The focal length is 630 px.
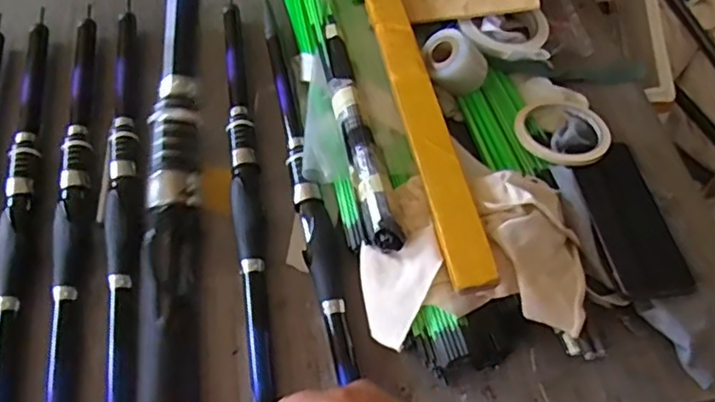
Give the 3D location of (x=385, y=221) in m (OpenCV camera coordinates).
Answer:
(0.023, 0.017, 0.534)

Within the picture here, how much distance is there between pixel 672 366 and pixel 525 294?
0.494ft

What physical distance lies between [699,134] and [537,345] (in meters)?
0.683

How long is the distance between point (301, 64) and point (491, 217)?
0.294 meters

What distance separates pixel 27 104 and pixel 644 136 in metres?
0.653

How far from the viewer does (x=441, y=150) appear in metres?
0.574

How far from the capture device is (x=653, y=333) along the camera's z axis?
0.557 m

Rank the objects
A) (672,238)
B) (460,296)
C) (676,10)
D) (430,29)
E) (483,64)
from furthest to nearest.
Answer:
(676,10) → (430,29) → (483,64) → (672,238) → (460,296)

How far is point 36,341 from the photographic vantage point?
537 millimetres

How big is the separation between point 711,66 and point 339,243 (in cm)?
81.1

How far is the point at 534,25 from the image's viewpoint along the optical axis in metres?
0.728

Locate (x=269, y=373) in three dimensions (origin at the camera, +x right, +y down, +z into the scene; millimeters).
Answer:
(-73, 143, 528)

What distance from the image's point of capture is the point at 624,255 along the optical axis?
1.886 ft

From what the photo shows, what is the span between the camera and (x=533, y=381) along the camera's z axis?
0.538 meters

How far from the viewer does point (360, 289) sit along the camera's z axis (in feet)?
1.833

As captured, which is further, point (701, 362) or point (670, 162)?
point (670, 162)

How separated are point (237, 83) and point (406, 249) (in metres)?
0.271

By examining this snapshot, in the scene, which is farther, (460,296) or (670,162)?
(670,162)

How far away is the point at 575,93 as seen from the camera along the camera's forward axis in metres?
0.698

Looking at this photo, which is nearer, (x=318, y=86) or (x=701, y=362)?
(x=701, y=362)

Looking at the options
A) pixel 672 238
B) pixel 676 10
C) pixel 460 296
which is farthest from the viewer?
pixel 676 10

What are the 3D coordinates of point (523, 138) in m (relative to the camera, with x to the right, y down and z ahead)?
(0.165, -0.062, 0.630)

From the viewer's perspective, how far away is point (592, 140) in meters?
0.636
